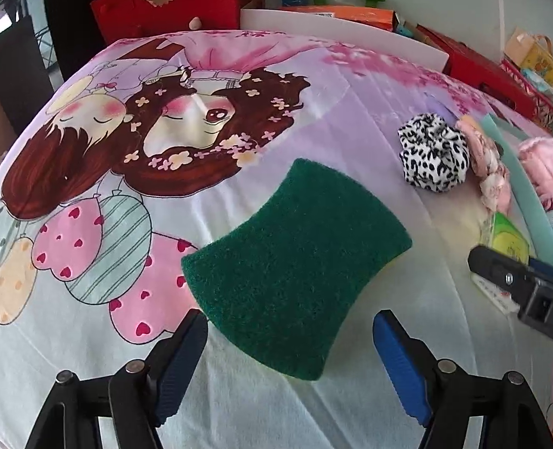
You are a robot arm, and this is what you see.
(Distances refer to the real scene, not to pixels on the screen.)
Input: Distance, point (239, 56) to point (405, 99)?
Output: 20.9 cm
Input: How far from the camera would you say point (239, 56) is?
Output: 28.3 cm
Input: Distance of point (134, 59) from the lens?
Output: 25.7 cm
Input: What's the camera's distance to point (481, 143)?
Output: 15.8 cm
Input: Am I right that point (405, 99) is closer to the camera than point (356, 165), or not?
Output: no
